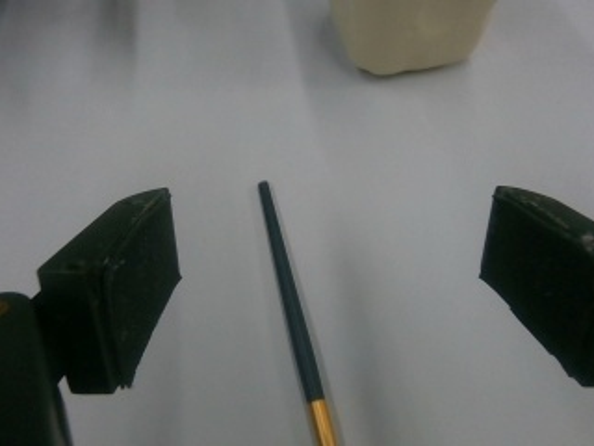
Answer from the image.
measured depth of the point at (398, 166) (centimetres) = 21.5
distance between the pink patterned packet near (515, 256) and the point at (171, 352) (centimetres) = no pink patterned packet visible
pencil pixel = (286, 287)
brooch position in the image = no brooch visible
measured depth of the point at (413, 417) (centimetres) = 16.0
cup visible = true
